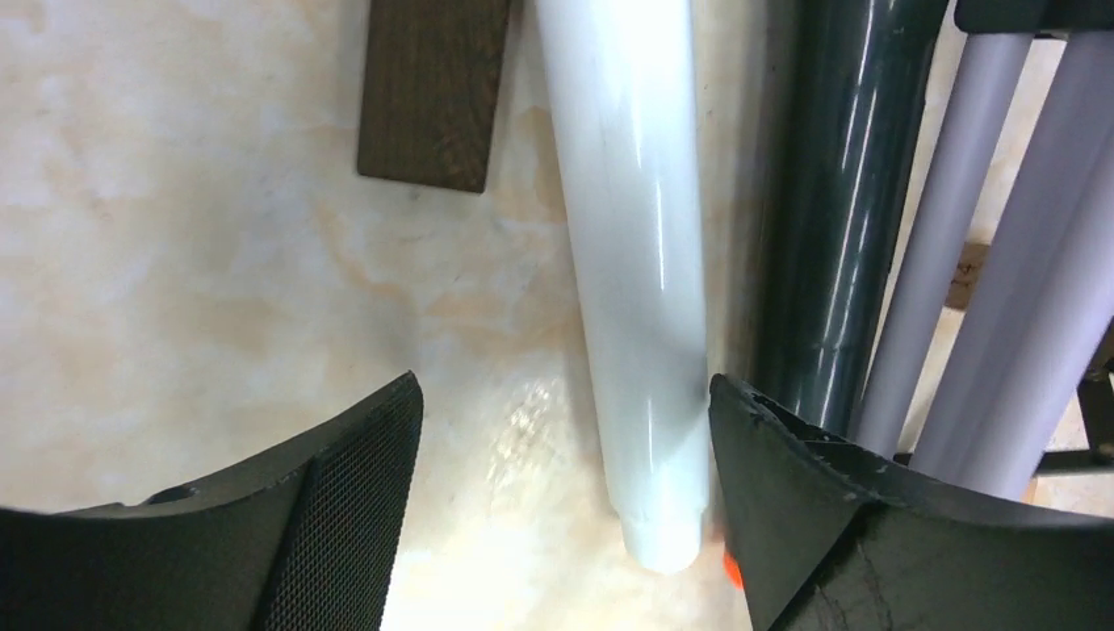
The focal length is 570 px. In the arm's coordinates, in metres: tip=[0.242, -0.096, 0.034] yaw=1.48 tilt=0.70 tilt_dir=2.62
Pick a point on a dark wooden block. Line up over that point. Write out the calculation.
Dark wooden block: at (435, 40)
Where the gripper would land: (542, 364)
Gap right in the picture ≈ -0.029 m
Gap up in the picture ≈ 0.083 m
Picture right, in the arm's axes = (cos(yaw), sin(yaw)) = (cos(1.48), sin(1.48)) = (0.091, 0.996)
Picture up, in the arm's axes = (-sin(yaw), cos(yaw)) = (-0.996, 0.091)
Move = gap right × picture right + gap up × picture up = -0.029 × (0.091, 0.996) + 0.083 × (-0.996, 0.091) = (-0.085, -0.021) m
New position = tip + move = (0.242, -0.096) + (-0.085, -0.021) = (0.157, -0.117) m
Distance to move = √((-0.085)² + (-0.021)²) = 0.088 m
Lined up already (within 0.02 m)? 0.088 ≥ 0.02, so no
